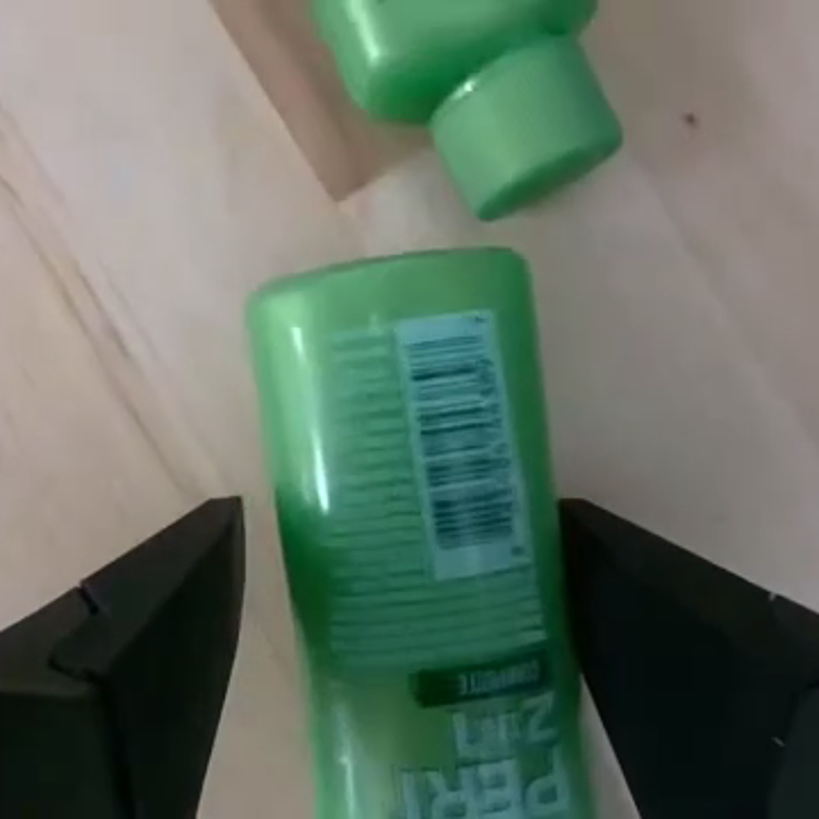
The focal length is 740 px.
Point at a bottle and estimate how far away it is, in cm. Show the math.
Location: (392, 340)
Edges: (286, 561), (555, 528)
Size in the image = √((555 - 286)² + (561 - 528)²) = 271 px
True size ≈ 3.1 cm
Distance from the camera = focal length × true size / size in the image = 740 × 3.1 / 271 = 8.5 cm
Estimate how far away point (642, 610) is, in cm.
8.0
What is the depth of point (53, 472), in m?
0.111
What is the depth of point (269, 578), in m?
0.111
